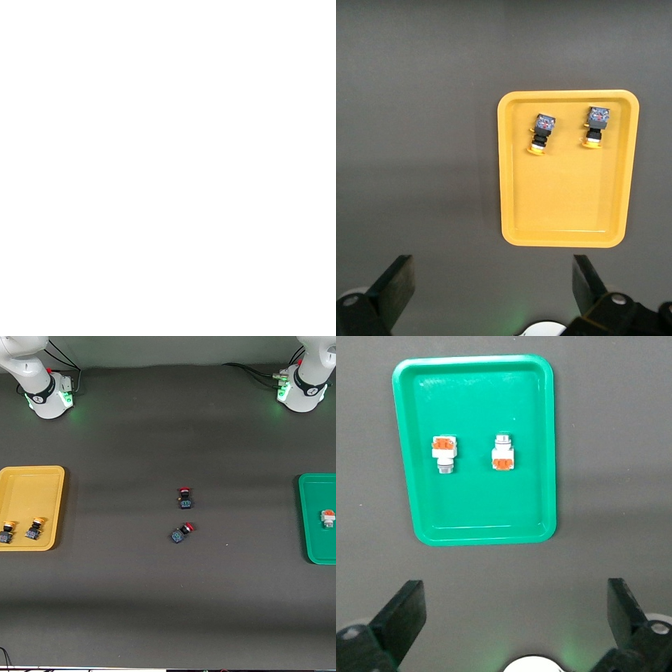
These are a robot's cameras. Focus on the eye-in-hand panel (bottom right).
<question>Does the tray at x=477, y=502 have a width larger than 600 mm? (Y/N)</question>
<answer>N</answer>
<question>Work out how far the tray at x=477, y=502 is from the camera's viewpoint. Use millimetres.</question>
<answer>595</answer>
